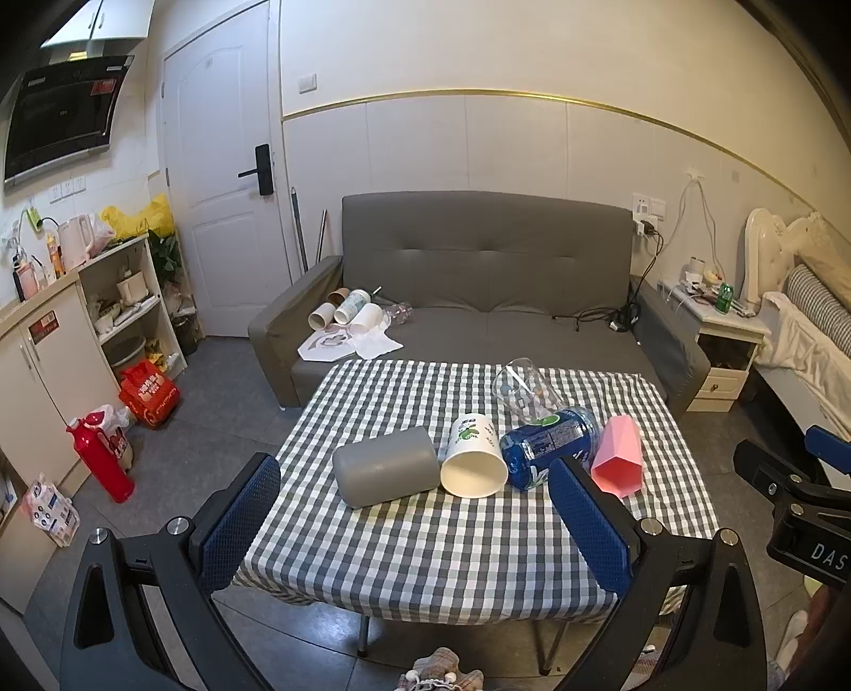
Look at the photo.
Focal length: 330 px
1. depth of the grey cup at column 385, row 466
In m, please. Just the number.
0.308
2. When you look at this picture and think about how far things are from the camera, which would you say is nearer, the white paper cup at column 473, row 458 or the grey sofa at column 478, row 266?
white paper cup
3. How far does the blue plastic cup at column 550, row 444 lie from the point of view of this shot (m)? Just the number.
0.315
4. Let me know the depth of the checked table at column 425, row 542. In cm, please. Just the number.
29.3
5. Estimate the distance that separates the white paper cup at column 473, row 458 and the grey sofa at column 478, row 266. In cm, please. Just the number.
98.0
